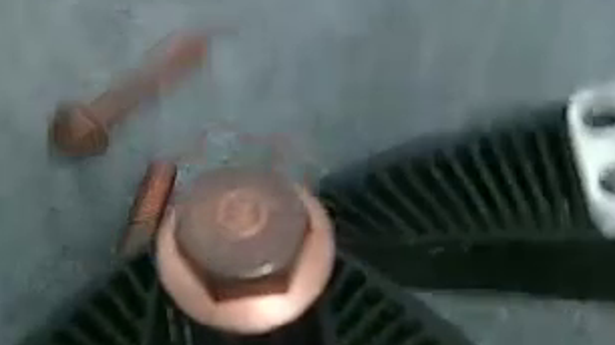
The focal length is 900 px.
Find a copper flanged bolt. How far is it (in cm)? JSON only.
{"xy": [248, 239], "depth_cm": 11.2}
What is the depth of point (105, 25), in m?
0.332
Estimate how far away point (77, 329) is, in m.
0.105
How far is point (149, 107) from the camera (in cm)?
31.5
